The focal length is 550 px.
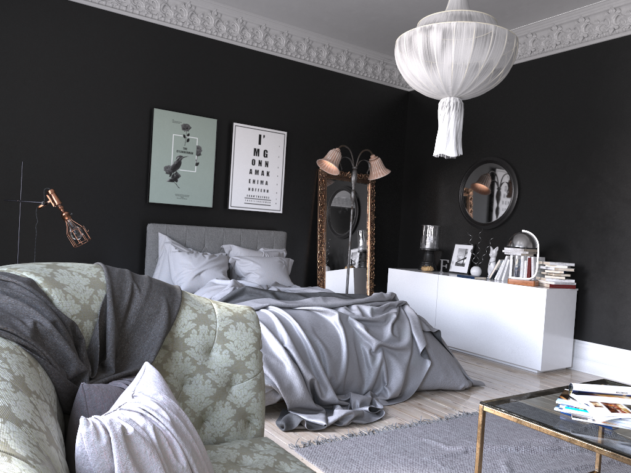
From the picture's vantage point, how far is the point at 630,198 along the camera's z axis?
5.52 meters

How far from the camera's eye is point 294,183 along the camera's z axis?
722cm

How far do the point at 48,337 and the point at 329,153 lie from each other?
5.39 metres

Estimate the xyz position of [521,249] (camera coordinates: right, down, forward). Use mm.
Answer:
(2313, 26, 6149)

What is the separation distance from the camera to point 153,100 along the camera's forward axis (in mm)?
6126

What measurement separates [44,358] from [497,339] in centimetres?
534

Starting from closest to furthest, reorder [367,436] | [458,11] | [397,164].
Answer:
[458,11]
[367,436]
[397,164]

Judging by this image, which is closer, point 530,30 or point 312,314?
point 312,314

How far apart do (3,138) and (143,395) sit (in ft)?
16.1

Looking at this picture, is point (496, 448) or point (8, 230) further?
point (8, 230)

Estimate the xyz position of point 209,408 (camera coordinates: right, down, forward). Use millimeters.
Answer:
(-433, 655, 2227)

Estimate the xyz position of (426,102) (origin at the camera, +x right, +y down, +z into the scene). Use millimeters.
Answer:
(1608, -2108, 7944)

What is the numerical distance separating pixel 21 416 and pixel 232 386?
1.27 m

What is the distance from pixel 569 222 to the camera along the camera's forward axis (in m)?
6.05

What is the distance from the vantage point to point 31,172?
5485 mm

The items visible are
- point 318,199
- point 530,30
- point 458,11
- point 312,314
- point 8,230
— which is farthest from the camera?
point 318,199

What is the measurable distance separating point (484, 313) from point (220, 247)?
3142mm

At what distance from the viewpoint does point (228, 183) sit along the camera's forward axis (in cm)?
669

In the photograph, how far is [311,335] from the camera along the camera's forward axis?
13.7 feet

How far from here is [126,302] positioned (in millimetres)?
2046

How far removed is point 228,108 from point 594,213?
14.2ft

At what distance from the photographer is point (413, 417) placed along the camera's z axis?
4.01m

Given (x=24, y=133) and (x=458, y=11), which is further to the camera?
(x=24, y=133)
